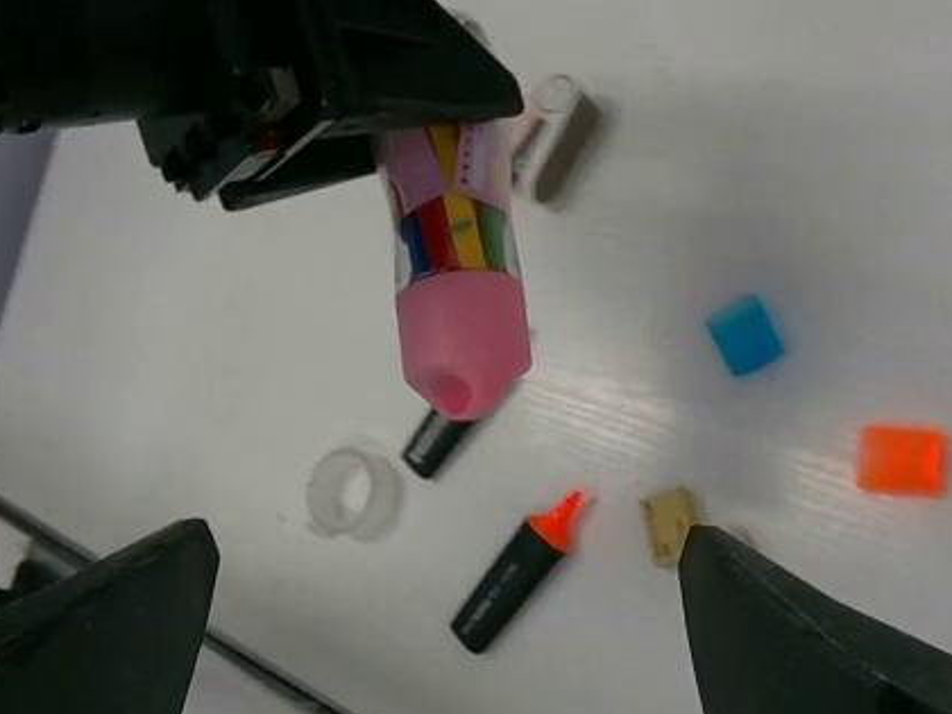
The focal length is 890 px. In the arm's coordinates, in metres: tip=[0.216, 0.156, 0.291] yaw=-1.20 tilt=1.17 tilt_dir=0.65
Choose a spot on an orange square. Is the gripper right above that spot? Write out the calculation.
Orange square: at (898, 459)
Going straight down, the gripper lands at: (830, 593)
Offset right in the image ≈ 0.032 m
Offset up in the image ≈ 0.053 m
Image right, in the arm's axes = (cos(yaw), sin(yaw)) = (cos(-1.20), sin(-1.20)) = (0.362, -0.932)
Image up, in the arm's axes = (-sin(yaw), cos(yaw)) = (0.932, 0.362)
Move = offset right × image right + offset up × image up = 0.032 × (0.362, -0.932) + 0.053 × (0.932, 0.362) = (0.061, -0.011) m
Target = tip + move = (0.216, 0.156) + (0.061, -0.011) = (0.277, 0.145) m
Distance to move = √(0.061² + (-0.011)²) = 0.062 m
Lined up (within 0.02 m)? 0.062 ≥ 0.02, so no
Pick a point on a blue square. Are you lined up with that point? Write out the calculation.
Blue square: at (742, 327)
Going straight down, the gripper lands at: (830, 593)
Offset right in the image ≈ -0.026 m
Offset up in the image ≈ 0.117 m
Image right, in the arm's axes = (cos(yaw), sin(yaw)) = (cos(-1.20), sin(-1.20)) = (0.362, -0.932)
Image up, in the arm's axes = (-sin(yaw), cos(yaw)) = (0.932, 0.362)
Move = offset right × image right + offset up × image up = -0.026 × (0.362, -0.932) + 0.117 × (0.932, 0.362) = (0.100, 0.067) m
Target = tip + move = (0.216, 0.156) + (0.100, 0.067) = (0.316, 0.223) m
Distance to move = √(0.100² + 0.067²) = 0.120 m
Lined up (within 0.02 m)? 0.120 ≥ 0.02, so no
